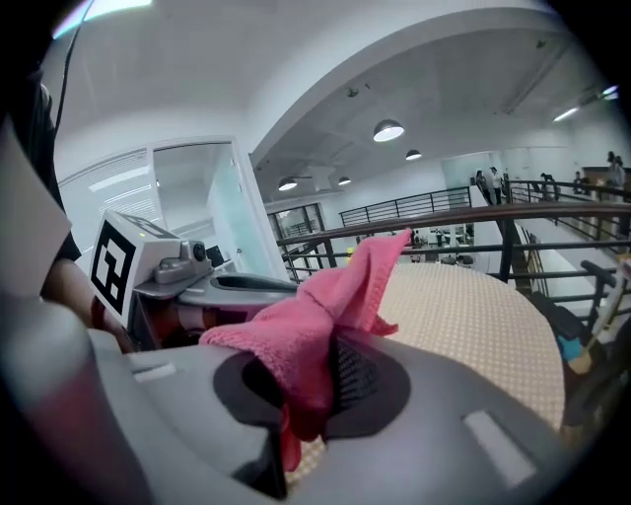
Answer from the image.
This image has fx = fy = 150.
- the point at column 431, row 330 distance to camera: 1.2 feet
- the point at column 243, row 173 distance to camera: 5.7 feet
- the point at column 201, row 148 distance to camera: 4.6 feet
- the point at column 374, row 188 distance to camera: 23.0 feet
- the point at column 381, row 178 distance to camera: 21.6 feet
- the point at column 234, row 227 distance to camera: 8.0 feet
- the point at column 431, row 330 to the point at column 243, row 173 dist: 7.6 feet
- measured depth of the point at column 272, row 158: 15.5 feet
